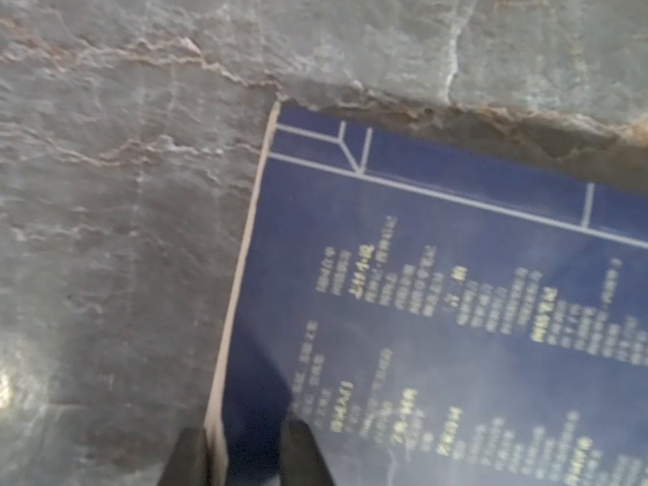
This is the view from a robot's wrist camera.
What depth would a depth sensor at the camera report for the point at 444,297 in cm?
roughly 10.5cm
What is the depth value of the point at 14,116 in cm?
roughly 7.6cm
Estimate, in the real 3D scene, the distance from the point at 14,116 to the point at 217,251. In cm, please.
roughly 4.9cm
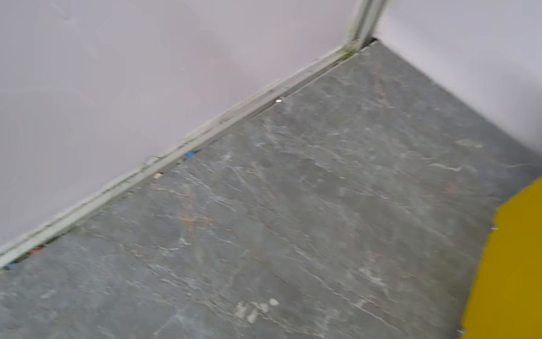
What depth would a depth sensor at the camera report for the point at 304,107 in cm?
roughly 40.8cm
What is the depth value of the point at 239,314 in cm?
roughly 25.2cm
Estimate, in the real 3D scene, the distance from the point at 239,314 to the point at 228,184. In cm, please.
roughly 12.3cm
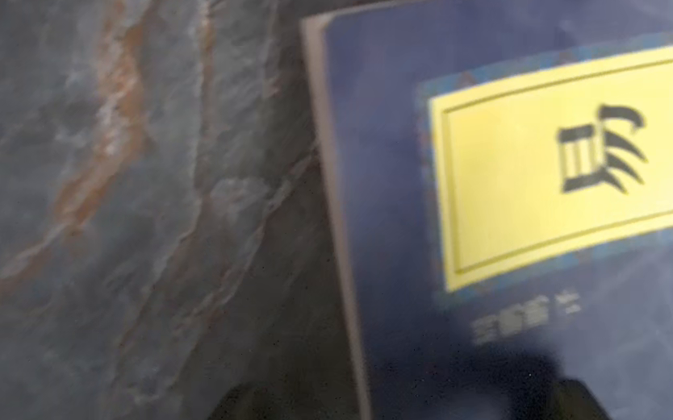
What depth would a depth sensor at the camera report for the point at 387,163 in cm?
roughly 8.1cm
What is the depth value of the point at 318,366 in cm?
roughly 10.7cm
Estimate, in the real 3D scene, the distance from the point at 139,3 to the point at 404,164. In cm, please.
roughly 5.2cm
